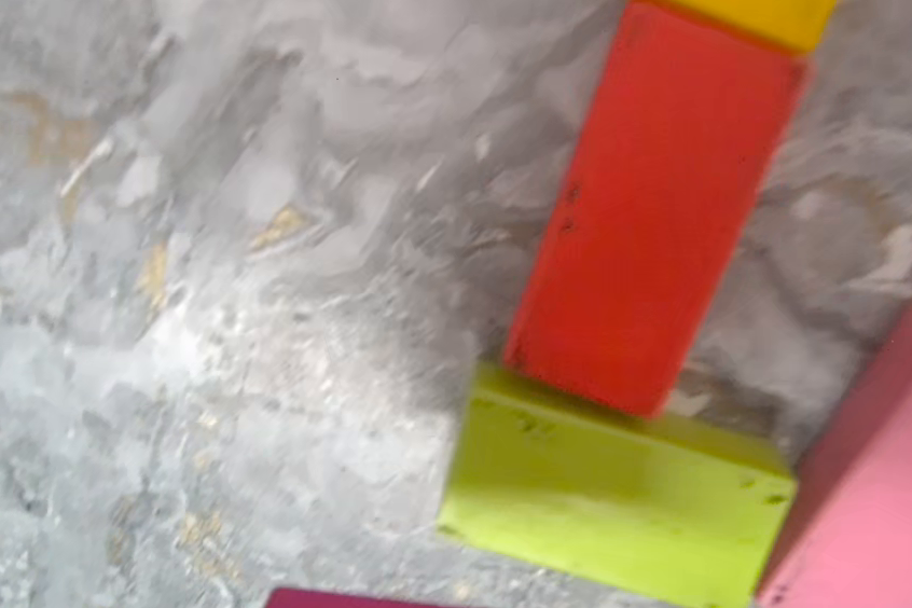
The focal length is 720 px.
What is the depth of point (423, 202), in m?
0.137
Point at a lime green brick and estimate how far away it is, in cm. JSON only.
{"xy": [649, 507], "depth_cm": 13.6}
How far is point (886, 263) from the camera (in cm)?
13.4
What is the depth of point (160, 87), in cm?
13.4
